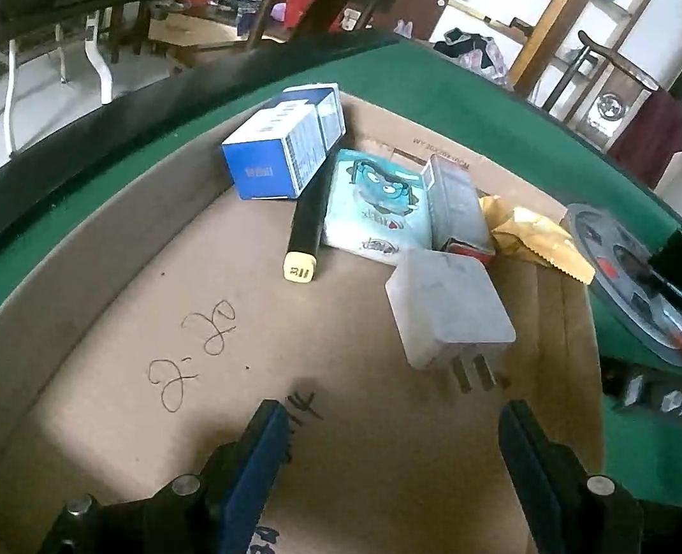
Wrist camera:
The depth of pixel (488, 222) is 0.194 m.
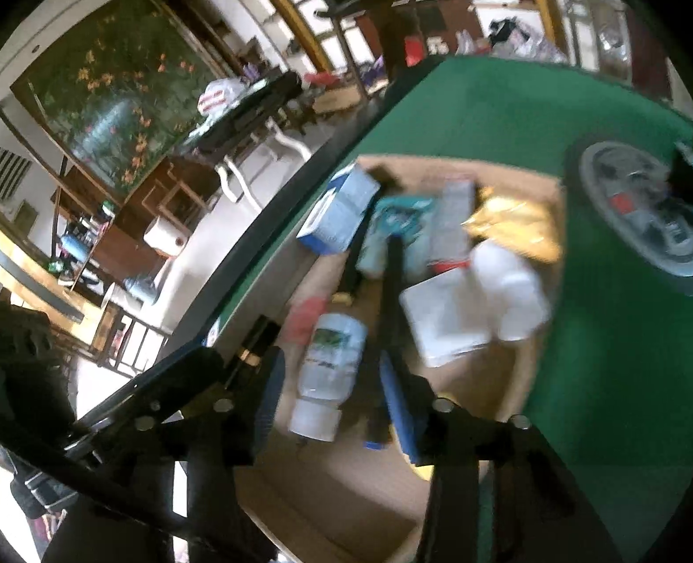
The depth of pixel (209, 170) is 2.165 m.
